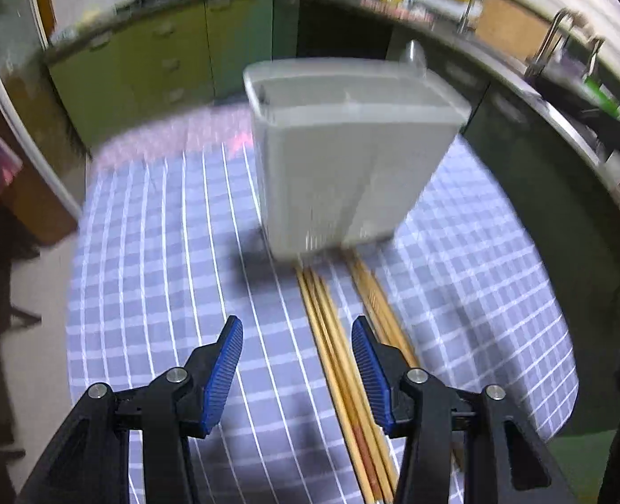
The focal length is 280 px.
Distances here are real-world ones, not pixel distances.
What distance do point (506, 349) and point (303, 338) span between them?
0.232 m

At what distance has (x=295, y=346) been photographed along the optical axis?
0.227 meters

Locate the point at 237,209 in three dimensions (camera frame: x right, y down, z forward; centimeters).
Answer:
(-7.8, -4.6, 28.9)

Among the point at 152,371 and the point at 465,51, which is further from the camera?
the point at 465,51

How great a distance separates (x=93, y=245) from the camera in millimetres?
249

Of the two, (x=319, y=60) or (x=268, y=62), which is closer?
(x=319, y=60)

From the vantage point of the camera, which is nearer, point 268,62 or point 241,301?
point 241,301

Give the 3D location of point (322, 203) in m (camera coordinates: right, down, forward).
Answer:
(0.009, -0.035, 0.199)

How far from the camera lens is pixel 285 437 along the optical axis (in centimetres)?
18.7

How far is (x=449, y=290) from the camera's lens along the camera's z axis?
0.268 meters

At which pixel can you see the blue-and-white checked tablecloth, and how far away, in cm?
(156, 276), 24.3 cm

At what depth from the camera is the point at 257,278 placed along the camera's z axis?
25.4cm

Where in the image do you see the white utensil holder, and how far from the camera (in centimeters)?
(344, 151), 15.4 centimeters

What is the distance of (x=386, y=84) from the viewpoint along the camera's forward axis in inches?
7.06

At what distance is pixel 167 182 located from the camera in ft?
0.989

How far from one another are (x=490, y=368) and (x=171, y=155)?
470 mm

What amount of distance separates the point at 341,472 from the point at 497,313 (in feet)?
0.779

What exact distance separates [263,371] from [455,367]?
0.185 m

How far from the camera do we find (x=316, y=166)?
0.160 meters
